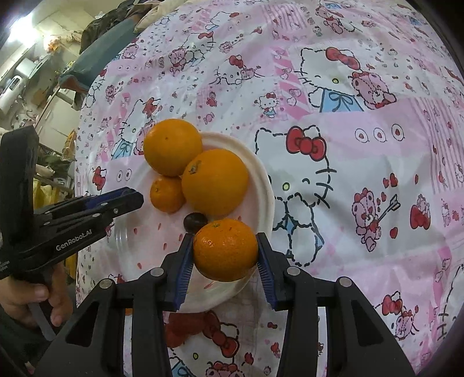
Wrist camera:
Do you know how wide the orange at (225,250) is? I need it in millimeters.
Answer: 38 mm
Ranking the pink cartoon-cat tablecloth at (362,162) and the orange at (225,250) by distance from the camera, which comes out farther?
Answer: the pink cartoon-cat tablecloth
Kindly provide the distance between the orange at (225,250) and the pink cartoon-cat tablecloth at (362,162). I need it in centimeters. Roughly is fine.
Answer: 13 cm
